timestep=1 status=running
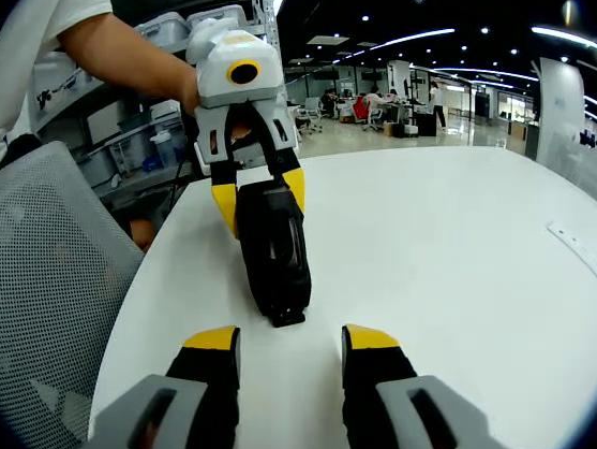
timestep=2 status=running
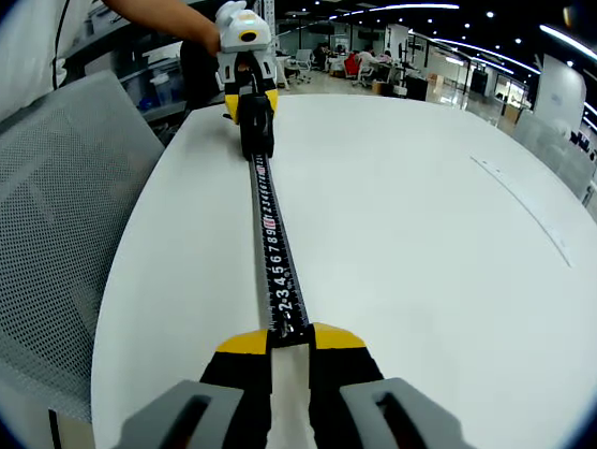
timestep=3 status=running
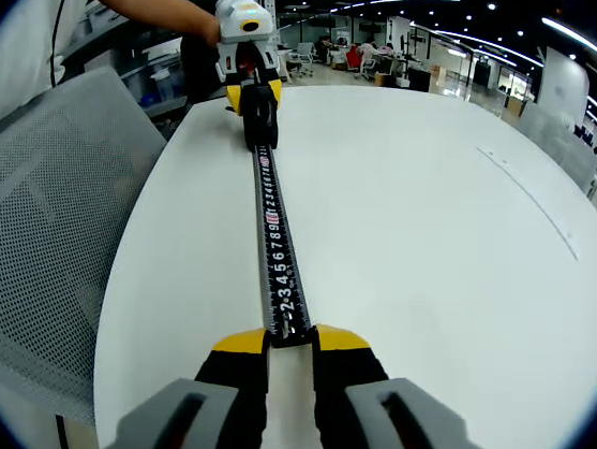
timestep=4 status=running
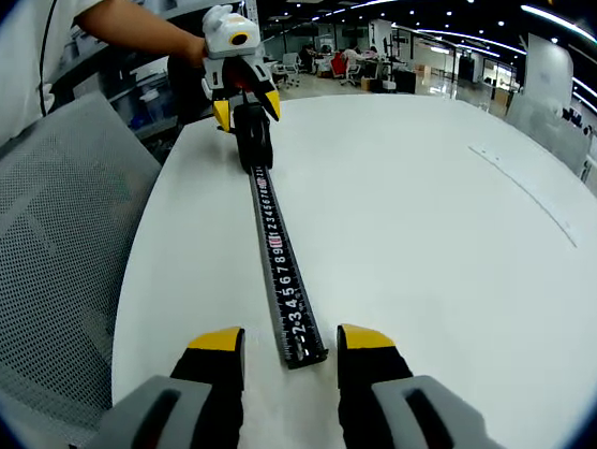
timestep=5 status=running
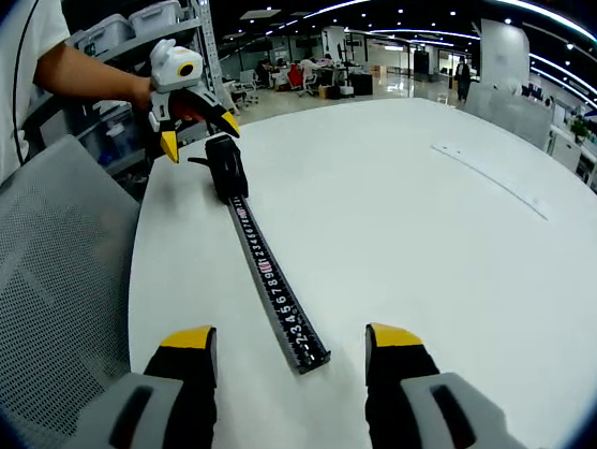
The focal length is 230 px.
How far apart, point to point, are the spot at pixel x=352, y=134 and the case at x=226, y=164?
32 cm.

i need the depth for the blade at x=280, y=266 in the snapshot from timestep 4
17 cm.

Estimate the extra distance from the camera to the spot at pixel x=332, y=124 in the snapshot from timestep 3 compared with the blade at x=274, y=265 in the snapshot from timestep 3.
21 cm.

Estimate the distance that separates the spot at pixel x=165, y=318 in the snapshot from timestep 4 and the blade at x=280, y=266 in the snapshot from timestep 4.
11 cm.

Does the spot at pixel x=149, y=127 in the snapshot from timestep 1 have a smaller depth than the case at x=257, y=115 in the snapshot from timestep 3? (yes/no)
No.

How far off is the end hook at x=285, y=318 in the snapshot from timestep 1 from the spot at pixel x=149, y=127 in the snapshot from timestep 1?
131 cm.

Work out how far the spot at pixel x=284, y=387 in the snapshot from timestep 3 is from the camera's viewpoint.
11 cm.

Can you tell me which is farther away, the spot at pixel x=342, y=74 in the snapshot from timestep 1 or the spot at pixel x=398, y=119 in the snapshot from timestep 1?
The spot at pixel x=342, y=74 in the snapshot from timestep 1.

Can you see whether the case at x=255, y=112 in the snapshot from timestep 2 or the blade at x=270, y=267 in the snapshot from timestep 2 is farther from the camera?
The case.

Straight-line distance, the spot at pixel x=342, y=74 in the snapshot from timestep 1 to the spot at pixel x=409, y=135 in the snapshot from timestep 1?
267 cm.

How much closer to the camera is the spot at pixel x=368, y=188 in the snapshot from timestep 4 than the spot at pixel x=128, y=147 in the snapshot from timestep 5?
64 cm.

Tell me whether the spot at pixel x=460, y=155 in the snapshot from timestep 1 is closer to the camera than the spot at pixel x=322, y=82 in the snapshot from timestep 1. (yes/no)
Yes.

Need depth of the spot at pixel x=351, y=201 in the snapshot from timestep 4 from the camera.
24 cm.

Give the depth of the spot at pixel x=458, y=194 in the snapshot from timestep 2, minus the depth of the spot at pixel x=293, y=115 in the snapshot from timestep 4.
-23 cm.

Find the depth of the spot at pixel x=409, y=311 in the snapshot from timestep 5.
17 cm.

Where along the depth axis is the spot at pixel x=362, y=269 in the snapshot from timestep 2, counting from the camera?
18 cm.

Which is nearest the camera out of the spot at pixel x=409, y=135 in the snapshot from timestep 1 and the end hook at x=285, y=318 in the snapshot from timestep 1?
The end hook at x=285, y=318 in the snapshot from timestep 1.

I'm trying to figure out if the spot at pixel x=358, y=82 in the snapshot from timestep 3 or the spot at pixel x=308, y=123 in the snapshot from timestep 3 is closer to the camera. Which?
The spot at pixel x=308, y=123 in the snapshot from timestep 3.

